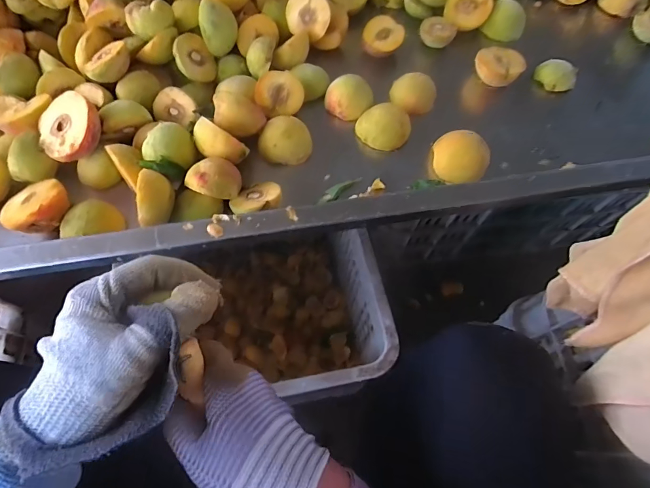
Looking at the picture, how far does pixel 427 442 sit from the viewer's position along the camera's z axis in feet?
1.16

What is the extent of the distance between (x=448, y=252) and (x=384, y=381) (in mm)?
491

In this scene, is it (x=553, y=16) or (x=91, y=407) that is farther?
(x=553, y=16)

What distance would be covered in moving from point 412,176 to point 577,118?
243 mm

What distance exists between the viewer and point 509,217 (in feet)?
2.29

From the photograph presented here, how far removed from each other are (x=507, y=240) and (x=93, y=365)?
795 millimetres

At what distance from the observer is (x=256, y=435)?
0.822 ft

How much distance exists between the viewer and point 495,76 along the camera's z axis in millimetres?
521

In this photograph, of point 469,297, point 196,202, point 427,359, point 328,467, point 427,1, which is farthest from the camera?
point 469,297

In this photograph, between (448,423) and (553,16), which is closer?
(448,423)

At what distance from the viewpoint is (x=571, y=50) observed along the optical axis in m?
0.60

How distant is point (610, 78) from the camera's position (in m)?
0.58

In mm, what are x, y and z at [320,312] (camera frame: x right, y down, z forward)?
(-10, 133, 771)

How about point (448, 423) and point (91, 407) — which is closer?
point (91, 407)

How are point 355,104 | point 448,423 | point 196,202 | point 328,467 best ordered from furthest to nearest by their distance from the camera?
point 355,104
point 196,202
point 448,423
point 328,467

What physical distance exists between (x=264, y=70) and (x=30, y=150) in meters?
0.29

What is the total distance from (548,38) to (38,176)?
2.412ft

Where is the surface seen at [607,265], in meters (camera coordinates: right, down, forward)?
(0.221, 0.017, 0.318)

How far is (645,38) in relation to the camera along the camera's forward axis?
57.6cm

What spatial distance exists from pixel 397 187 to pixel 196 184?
8.83 inches

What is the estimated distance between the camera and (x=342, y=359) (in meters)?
0.71

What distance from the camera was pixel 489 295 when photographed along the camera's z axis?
84.7cm

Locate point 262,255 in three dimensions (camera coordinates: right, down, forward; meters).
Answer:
(-0.132, 0.025, 0.835)
